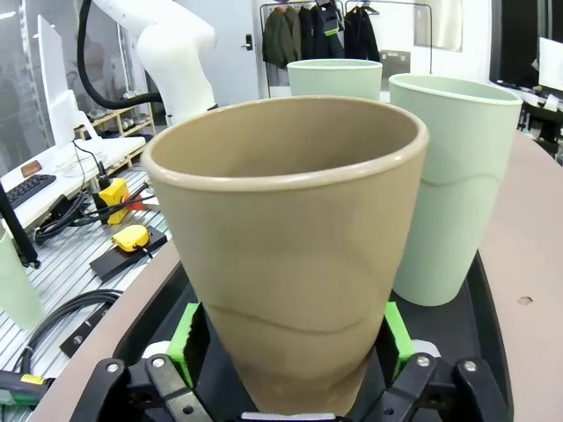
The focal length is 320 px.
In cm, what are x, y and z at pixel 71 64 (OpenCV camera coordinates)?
(-197.6, -147.5, 226.4)

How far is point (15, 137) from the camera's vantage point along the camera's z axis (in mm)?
1881

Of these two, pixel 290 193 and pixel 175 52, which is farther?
pixel 175 52

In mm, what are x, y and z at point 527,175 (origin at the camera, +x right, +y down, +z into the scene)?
(397, -76, 409)

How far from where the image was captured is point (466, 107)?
13.2cm

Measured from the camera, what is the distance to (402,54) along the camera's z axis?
3.278m

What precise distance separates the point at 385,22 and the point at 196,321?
403.4 centimetres

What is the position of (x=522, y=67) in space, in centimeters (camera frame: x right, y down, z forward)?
(307.5, -199.4, 292.3)

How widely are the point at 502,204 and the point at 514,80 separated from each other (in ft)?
13.892

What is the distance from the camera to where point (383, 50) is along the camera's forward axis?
3329 mm

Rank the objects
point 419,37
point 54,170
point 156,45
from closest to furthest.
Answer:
point 156,45 → point 54,170 → point 419,37

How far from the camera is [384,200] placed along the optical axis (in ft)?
0.224

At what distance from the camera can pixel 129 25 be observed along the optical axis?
1.670 ft

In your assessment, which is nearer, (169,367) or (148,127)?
(169,367)

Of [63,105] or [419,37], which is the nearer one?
[63,105]

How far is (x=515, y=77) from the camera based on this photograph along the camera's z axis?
119.34 inches

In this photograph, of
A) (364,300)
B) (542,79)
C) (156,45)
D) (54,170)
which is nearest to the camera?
(364,300)

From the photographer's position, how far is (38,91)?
2005 millimetres

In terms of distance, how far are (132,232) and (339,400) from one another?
20.44 inches

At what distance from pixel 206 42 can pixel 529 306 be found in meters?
0.696

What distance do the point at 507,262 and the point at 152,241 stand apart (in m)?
0.548

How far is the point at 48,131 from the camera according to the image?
2.231m

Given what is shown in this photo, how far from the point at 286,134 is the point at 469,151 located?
9.8cm
